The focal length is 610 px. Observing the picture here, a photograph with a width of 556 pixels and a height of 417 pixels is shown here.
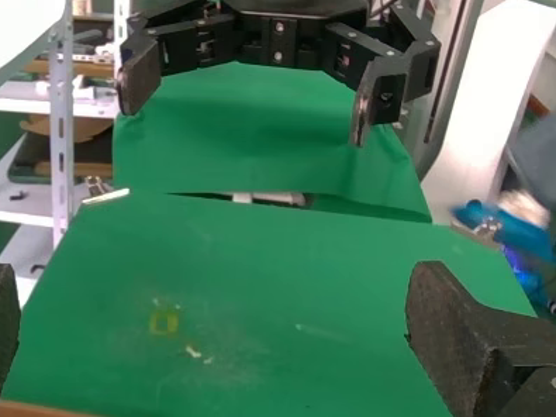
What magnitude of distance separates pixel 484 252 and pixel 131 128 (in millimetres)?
807

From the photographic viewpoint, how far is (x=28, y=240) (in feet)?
6.393

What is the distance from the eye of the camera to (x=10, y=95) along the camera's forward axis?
1.484m

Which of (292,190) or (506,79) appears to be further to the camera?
(506,79)

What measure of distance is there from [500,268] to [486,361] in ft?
2.573

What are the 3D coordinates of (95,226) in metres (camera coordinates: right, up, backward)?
(-0.257, -0.024, -0.831)

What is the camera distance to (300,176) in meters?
1.435

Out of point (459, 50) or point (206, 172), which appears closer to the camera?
point (206, 172)

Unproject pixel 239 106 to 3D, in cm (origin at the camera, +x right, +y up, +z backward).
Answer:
(-8.8, 22.1, -134.9)

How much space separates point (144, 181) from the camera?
55.36 inches

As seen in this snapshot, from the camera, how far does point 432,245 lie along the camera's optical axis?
0.900 m

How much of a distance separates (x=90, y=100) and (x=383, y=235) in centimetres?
83.6

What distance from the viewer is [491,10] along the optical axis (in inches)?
70.50

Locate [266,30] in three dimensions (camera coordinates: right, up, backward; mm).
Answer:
(-7, 91, -321)

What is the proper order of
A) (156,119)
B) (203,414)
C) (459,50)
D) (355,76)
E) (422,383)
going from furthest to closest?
(459,50) → (156,119) → (422,383) → (203,414) → (355,76)

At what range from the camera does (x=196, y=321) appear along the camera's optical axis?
689 mm

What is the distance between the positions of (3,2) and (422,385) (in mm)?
613

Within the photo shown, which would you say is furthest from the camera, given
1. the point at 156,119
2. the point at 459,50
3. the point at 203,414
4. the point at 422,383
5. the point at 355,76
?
the point at 459,50

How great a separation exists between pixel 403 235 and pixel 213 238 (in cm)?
27.4

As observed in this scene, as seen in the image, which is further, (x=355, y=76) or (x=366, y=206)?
(x=366, y=206)

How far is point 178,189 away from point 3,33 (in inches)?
33.22

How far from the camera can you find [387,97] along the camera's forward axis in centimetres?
26.5

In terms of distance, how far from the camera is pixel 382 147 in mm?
1413
